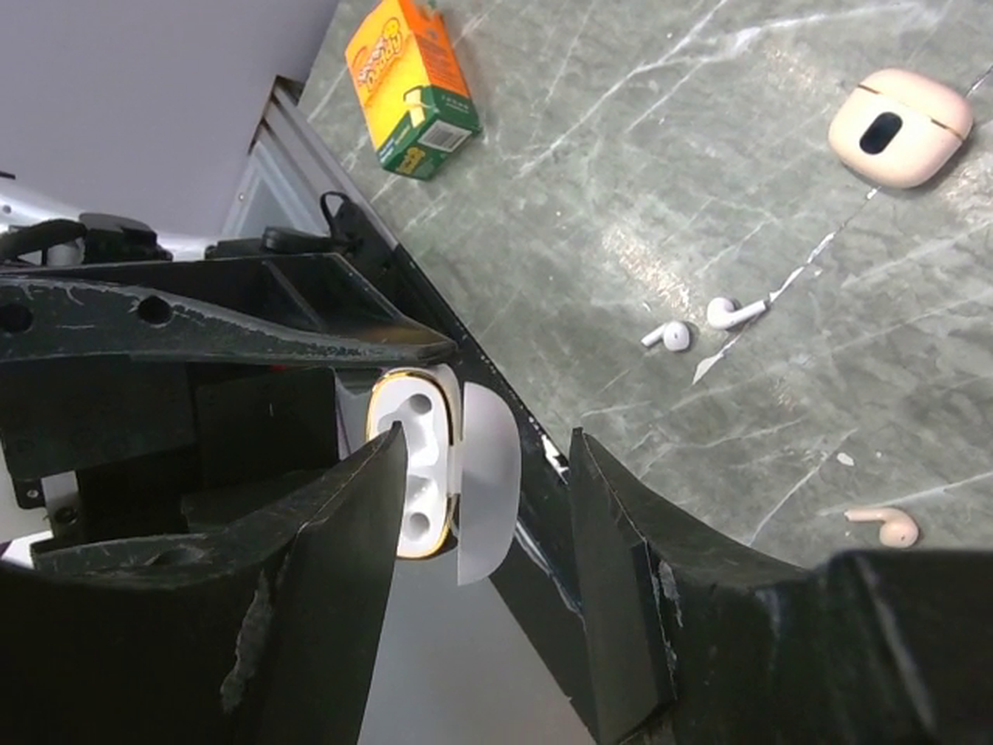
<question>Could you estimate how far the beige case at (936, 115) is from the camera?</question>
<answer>About 26.3 centimetres.</answer>
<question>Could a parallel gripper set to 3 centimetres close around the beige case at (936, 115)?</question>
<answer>no</answer>
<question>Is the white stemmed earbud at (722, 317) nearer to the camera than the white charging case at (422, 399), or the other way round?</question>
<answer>The white charging case, it seems.</answer>
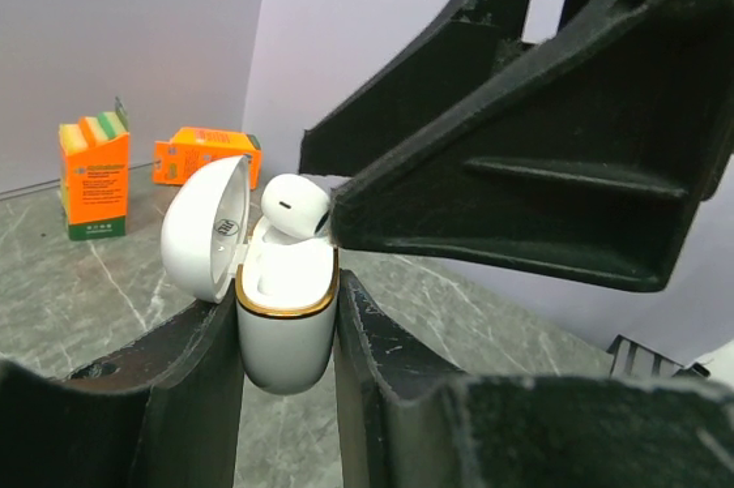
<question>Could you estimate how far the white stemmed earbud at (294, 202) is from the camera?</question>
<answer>About 12.7 centimetres.</answer>
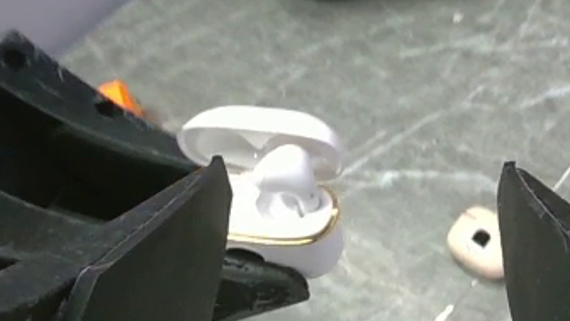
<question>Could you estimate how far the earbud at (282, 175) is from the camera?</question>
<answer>About 19.3 centimetres.</answer>
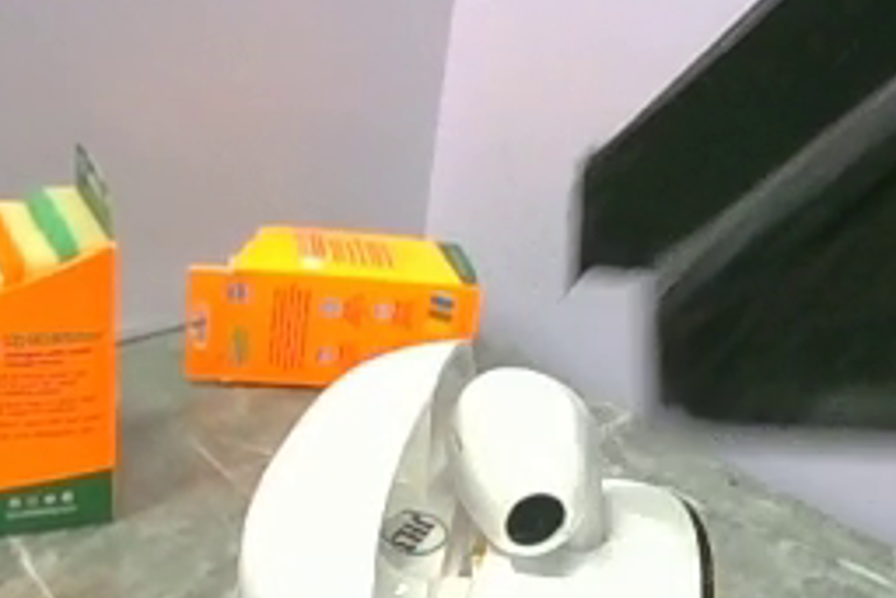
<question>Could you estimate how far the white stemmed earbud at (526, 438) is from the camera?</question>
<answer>About 12.8 centimetres.</answer>
